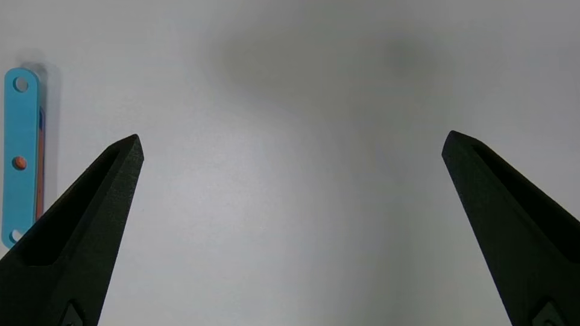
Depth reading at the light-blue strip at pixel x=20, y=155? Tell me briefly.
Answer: Roughly 237 mm.
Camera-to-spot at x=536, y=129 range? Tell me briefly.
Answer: Somewhere near 271 mm.
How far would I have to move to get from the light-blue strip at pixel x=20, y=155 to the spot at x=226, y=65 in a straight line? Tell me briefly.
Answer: Best guess: 143 mm.
